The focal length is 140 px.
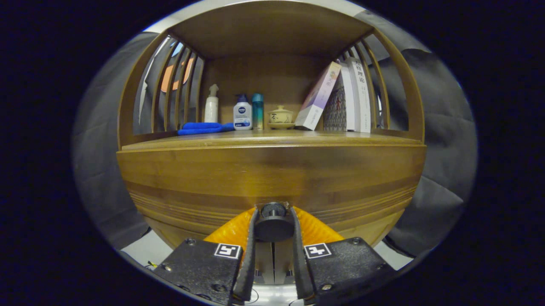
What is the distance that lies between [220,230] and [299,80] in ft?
1.94

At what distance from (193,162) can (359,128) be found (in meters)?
0.41

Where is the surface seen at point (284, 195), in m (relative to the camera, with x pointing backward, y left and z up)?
(-0.135, -0.008, -0.047)

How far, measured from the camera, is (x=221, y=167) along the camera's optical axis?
125mm

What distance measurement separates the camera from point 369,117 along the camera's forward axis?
1.070ft

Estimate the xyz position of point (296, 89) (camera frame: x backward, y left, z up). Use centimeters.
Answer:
(-48.9, -7.9, 30.3)

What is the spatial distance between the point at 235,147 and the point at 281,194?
6.9 centimetres

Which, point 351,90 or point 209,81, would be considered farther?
point 209,81

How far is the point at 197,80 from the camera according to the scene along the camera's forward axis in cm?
39.4

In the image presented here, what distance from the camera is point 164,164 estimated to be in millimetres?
122

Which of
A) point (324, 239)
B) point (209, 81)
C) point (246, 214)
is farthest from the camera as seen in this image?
point (209, 81)

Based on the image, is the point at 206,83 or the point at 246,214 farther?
the point at 206,83

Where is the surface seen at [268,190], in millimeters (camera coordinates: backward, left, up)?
(-132, 7, -40)

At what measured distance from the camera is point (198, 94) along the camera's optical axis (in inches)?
16.49

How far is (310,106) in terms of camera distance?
0.36 metres

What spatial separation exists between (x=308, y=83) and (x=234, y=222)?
581 millimetres

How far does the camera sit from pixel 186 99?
1.152 ft

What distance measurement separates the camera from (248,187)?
0.13 m

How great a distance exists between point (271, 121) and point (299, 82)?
9.39 inches

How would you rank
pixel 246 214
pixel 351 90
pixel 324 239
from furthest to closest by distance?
pixel 351 90 > pixel 246 214 > pixel 324 239

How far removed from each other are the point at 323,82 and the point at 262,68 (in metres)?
0.29

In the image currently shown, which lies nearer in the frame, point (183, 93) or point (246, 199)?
point (246, 199)

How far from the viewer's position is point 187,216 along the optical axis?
141 mm
